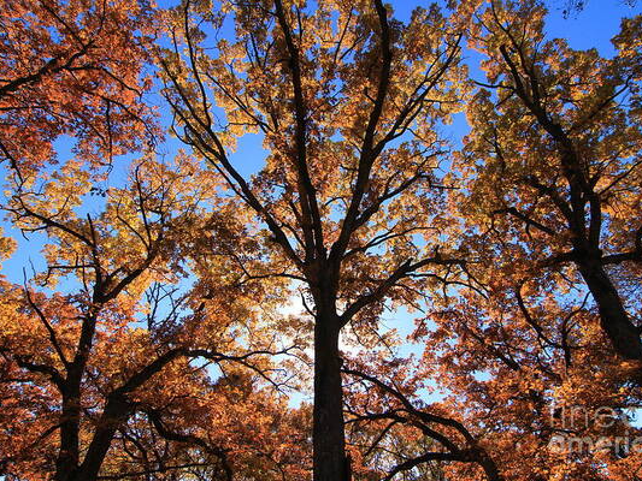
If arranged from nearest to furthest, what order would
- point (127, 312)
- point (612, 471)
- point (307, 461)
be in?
point (612, 471)
point (127, 312)
point (307, 461)

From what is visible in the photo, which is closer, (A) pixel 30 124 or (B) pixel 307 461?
(A) pixel 30 124

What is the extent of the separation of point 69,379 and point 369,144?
9.52 metres

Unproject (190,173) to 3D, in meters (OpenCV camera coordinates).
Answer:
(-4.58, -2.37, 13.16)

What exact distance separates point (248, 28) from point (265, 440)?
38.0 ft

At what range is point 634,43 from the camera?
8.53 m

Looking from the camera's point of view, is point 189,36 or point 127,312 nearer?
point 189,36

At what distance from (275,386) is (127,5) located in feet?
30.1

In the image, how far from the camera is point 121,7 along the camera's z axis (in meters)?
7.17

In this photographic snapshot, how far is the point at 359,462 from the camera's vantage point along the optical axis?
12.6 metres

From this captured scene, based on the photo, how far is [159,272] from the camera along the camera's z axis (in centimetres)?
1104

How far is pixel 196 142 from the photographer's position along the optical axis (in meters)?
10.1

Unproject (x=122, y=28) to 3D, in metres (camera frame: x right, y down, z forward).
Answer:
(-3.73, -4.00, 7.05)

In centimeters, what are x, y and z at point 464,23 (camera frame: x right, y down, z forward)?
(410, -620, 1032)

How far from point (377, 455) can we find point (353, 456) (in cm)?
1479

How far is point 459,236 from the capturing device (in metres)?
10.8

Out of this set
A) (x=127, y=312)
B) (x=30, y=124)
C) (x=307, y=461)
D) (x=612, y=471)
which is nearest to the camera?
(x=30, y=124)

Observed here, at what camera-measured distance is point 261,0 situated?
28.4 feet

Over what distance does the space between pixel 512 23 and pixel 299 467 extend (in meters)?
19.2

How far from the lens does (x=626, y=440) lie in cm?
667

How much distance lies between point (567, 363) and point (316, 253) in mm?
6859

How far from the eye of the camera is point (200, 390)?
1089cm

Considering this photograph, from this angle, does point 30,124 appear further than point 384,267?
No
